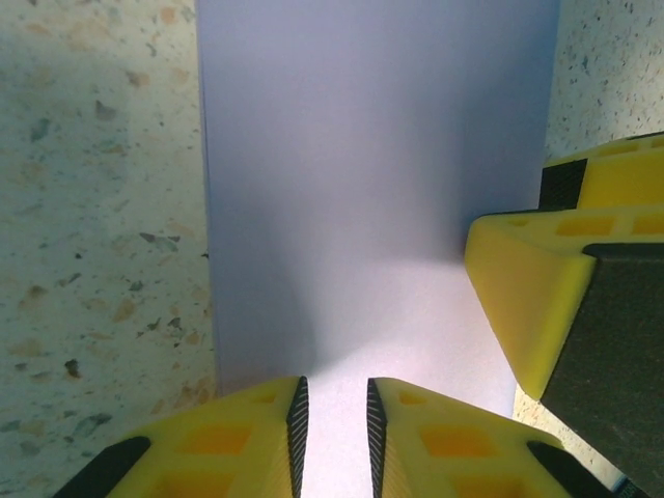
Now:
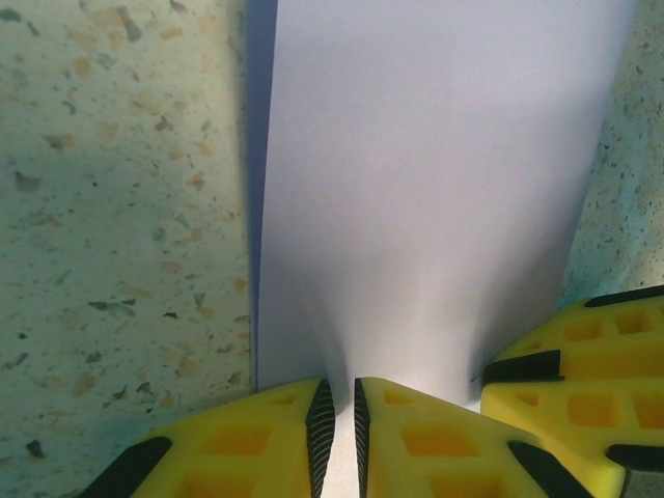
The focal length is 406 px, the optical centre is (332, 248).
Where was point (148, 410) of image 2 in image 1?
[176, 344]
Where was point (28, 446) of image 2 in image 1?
[66, 364]
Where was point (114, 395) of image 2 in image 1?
[148, 326]
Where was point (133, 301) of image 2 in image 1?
[177, 238]
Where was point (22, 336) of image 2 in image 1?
[77, 256]
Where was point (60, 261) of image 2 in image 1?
[121, 190]
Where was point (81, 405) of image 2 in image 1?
[118, 331]
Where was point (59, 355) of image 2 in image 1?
[107, 279]
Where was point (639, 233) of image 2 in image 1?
hidden
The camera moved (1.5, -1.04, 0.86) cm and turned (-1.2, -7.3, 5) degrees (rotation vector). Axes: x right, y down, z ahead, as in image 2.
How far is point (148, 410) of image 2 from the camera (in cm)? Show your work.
Match in image 1: (176, 344)
Lens distortion: small
Corrected for the turn = (176, 344) rotated by (1.2, 7.3, -5) degrees = (241, 342)
Disparity in x = 241 − 148 = 93 px
Pixels from centre = 241 − 332 = -91 px
Depth = (focal length × move right − pixels from centre × move ahead) / disparity = (406 × 1.5 − (-91) × 0.86) / 93 = (609 − (-78.26)) / 93 = 687.26 / 93 = 7.4 cm
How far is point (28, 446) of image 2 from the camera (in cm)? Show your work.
Match in image 1: (66, 364)
Lens distortion: small
Corrected for the turn = (66, 364) rotated by (1.2, 7.3, -5) degrees = (145, 366)
Disparity in x = 145 − 28 = 117 px
Pixels from centre = 145 − 332 = -187 px
Depth = (focal length × move right − pixels from centre × move ahead) / disparity = (406 × 1.5 − (-187) × 0.86) / 117 = (609 − (-160.82)) / 117 = 769.82 / 117 = 6.6 cm
